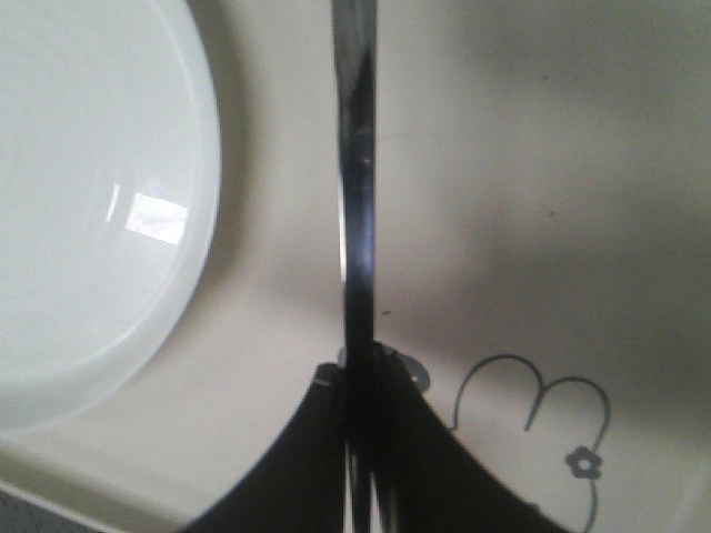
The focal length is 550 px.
Comparing how far pixel column 607, row 267 and pixel column 363, row 136 are from the camera, the farther is pixel column 607, row 267.
The real-world distance between pixel column 607, row 267 and pixel column 409, row 190 is approximately 65 millimetres.
The range from the camera to pixel column 409, row 190 is 171 millimetres.
The picture puts pixel column 511, row 421 at a depth of 179 millimetres.
